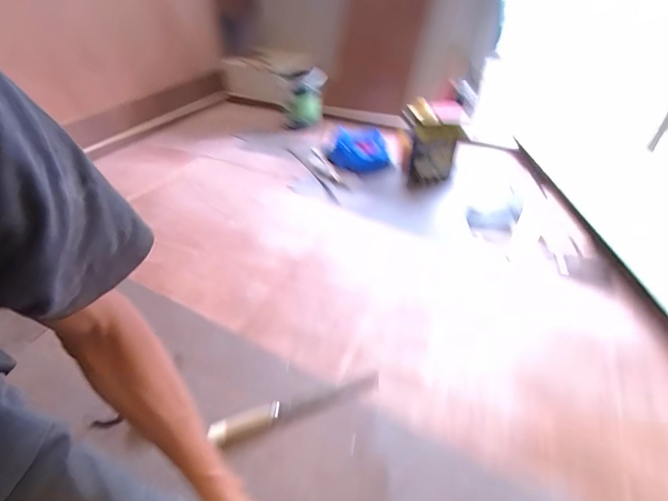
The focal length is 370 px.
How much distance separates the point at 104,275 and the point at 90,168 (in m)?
0.082

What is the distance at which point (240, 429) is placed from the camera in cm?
62.3

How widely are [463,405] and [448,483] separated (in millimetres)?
131

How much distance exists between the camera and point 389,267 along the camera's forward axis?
988 millimetres

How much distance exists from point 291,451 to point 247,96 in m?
1.907

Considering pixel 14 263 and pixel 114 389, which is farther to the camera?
pixel 114 389

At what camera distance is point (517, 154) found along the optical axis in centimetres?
148.5

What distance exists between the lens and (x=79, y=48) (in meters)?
1.337

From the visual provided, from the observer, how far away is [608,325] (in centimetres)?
80.6

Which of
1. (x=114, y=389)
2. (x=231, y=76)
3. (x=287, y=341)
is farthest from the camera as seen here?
(x=231, y=76)

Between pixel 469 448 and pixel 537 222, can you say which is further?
pixel 537 222

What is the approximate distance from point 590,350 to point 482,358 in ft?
0.715

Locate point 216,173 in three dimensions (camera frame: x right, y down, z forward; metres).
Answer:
(-0.430, -0.282, 1.365)

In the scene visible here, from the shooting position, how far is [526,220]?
1.094 meters

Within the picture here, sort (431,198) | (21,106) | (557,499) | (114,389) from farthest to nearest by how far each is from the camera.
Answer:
1. (431,198)
2. (557,499)
3. (114,389)
4. (21,106)

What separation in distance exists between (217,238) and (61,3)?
39.31 inches

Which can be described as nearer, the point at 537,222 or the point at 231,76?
the point at 537,222

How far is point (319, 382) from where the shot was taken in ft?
2.291

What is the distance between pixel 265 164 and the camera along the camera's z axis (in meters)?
1.399

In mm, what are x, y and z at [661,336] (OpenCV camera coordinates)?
(679, 177, 776)

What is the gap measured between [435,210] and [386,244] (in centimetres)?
28.5

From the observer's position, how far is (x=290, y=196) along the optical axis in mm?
1266

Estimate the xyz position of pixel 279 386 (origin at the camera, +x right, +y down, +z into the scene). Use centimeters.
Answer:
(-10.1, 25.0, 68.8)
